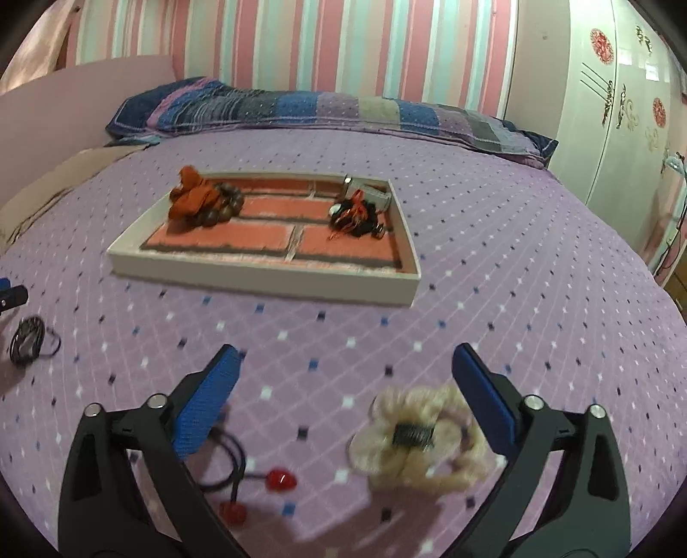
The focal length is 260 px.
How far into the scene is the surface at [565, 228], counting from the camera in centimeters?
From the viewpoint of this photo, the surface at [565, 228] is 43.9 centimetres away.

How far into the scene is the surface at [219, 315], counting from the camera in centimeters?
From the viewpoint of this photo, the surface at [219, 315] is 20.6 centimetres away.

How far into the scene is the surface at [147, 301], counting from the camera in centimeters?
From the viewpoint of this photo, the surface at [147, 301] is 20.5 centimetres away.

